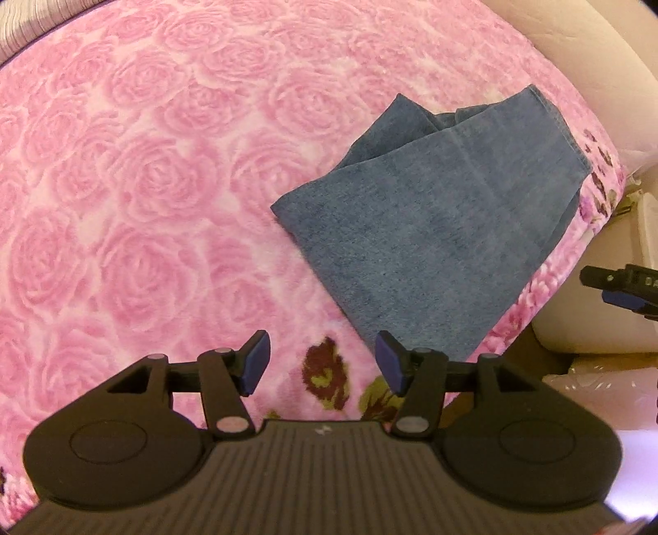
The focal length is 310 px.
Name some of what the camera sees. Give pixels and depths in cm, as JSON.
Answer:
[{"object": "pink rose-patterned blanket", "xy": [123, 185], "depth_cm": 27.1}]

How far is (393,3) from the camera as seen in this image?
46.7cm

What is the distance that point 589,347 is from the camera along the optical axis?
2.314 ft

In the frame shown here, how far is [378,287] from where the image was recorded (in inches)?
10.13

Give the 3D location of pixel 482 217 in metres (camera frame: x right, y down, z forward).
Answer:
(0.165, -0.052, 0.301)

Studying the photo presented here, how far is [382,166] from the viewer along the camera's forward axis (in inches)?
10.71

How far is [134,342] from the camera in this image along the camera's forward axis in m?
0.228

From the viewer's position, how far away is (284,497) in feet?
0.138

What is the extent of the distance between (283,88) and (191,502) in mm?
404

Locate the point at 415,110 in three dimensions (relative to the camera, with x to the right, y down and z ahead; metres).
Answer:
(0.092, -0.162, 0.289)

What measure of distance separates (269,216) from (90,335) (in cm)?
21.0

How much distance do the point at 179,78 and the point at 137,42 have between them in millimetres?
156

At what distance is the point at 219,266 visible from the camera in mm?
264

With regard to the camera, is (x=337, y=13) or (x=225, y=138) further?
(x=337, y=13)

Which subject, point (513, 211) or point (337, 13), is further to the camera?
point (337, 13)

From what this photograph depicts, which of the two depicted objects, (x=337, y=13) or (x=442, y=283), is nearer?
(x=442, y=283)

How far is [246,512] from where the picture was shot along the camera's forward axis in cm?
3.8

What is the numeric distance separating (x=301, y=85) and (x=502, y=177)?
0.276 meters
